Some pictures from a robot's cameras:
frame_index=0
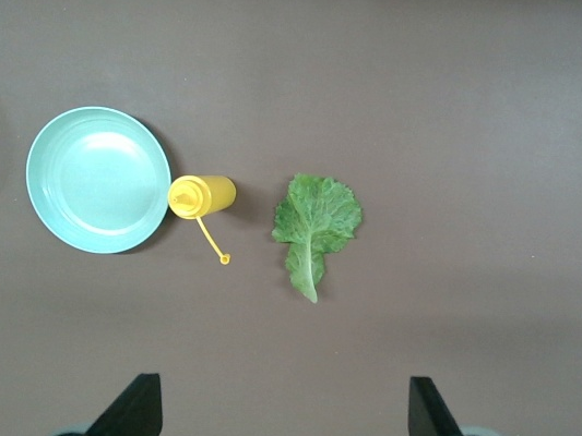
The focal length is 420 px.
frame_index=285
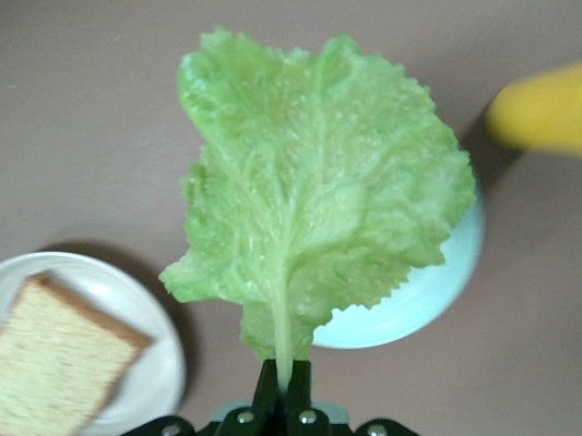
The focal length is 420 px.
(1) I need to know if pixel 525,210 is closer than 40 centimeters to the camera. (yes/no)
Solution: yes
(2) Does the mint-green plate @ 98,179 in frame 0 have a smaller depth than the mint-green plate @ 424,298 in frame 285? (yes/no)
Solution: no
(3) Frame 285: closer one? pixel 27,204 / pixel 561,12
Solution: pixel 561,12
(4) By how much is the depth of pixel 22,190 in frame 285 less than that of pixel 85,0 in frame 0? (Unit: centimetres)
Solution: 21.1 centimeters
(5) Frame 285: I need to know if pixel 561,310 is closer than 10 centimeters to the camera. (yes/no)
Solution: no
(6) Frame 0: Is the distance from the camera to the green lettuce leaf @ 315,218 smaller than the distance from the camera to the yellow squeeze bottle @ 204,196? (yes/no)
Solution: no
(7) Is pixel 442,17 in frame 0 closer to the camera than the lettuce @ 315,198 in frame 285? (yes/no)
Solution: no
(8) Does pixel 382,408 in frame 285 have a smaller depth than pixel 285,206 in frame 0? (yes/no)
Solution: yes
